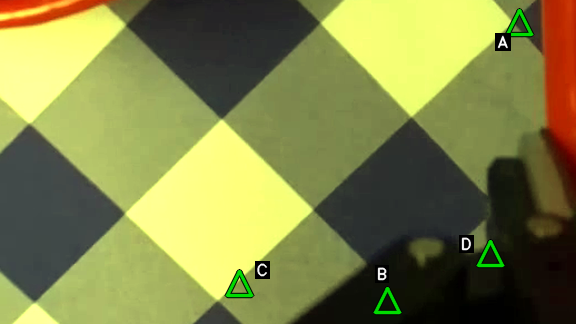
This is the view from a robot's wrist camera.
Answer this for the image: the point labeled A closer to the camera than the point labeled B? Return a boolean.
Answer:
false
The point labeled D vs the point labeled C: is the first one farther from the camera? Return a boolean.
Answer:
false
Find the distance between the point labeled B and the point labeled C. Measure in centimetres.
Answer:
~17.0 cm
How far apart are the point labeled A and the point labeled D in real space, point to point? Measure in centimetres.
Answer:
~13.1 cm
